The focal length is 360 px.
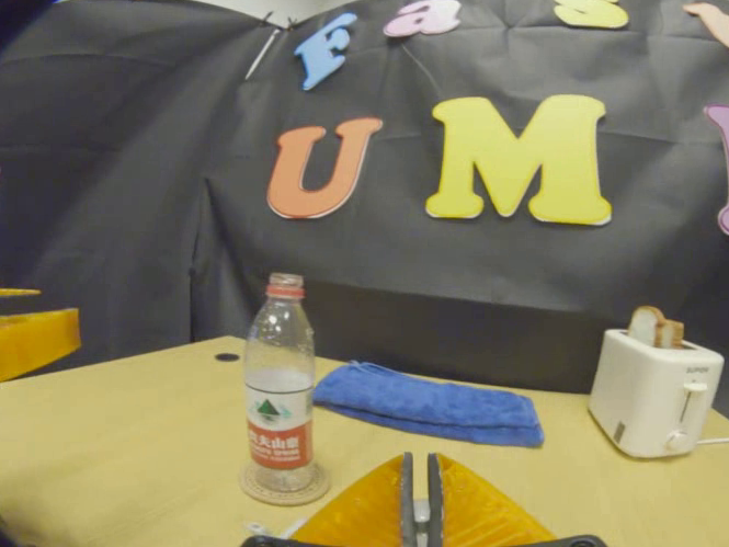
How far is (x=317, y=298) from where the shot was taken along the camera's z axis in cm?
78.1

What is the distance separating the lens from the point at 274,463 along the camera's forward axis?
0.256 meters

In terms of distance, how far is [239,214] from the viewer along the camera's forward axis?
0.938 meters

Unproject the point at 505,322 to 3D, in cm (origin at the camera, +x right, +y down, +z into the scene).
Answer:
(25.0, 9.8, 58.2)

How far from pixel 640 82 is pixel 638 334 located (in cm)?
60.2

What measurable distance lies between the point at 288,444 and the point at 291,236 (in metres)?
0.653

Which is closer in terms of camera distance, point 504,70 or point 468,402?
point 468,402

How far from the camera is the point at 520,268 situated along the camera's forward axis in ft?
1.892

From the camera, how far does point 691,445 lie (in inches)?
9.46

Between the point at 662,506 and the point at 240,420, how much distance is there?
0.536 m

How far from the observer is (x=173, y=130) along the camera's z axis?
90.6 centimetres

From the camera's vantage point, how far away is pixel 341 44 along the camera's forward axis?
0.936 metres

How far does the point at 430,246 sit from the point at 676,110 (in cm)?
62.7

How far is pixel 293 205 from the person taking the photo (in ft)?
2.851

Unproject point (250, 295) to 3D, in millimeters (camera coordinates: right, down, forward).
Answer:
(-306, 61, 902)

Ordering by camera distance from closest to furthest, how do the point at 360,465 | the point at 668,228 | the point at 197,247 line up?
the point at 360,465
the point at 668,228
the point at 197,247

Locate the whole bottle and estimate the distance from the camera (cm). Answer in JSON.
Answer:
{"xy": [280, 391], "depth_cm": 25.8}

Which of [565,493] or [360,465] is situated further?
[360,465]
